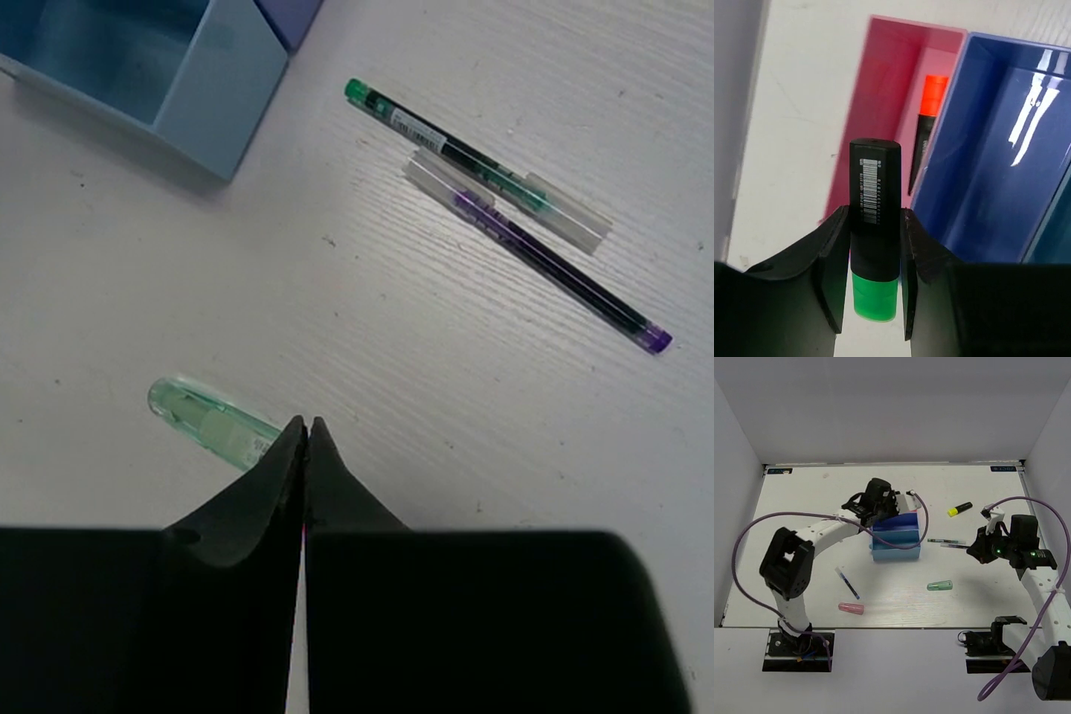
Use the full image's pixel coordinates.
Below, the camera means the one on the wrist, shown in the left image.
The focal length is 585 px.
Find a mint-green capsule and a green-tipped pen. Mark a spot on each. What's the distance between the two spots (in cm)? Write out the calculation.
Mint-green capsule: pixel (206, 421), depth ≈ 29.6 cm
Green-tipped pen: pixel (451, 146), depth ≈ 27.0 cm
Offset in the image plane ≈ 17.7 cm
Depth offset = 29.6 - 27.0 = 2.6 cm
Straight-line distance = sqrt(offset in the image plane^2 + depth offset^2) = sqrt(17.7^2 + 2.6^2) = 17.9 cm
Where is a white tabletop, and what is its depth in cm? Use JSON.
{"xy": [81, 268], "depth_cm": 33.1}
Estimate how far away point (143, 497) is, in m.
0.316
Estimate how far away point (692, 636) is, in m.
0.242
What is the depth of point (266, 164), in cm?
30.0
